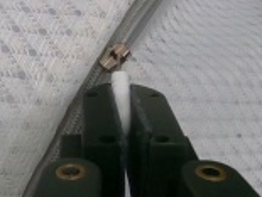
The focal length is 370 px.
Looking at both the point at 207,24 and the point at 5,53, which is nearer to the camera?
the point at 5,53

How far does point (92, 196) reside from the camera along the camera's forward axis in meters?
0.07

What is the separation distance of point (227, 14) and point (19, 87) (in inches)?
4.88

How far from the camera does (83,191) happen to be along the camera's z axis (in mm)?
70

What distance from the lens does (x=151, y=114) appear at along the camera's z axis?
0.311 ft

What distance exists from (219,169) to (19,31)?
11.0 cm

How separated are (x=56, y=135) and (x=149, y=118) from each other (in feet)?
0.20

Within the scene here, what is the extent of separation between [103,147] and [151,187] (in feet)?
0.05

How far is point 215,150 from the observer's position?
16.9cm

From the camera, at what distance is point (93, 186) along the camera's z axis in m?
0.07

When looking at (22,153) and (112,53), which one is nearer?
(22,153)

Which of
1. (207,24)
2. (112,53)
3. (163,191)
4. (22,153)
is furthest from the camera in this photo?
(207,24)

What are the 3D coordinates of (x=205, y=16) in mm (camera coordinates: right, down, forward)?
(39, -43, 204)

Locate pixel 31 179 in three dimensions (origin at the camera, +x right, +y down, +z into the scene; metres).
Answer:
(-0.037, 0.030, 0.131)

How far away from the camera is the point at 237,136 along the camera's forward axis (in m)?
0.18

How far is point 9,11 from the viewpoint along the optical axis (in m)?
0.16

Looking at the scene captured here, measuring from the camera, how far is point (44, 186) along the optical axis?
2.79 inches

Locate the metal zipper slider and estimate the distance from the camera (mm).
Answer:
(114, 57), 165 mm
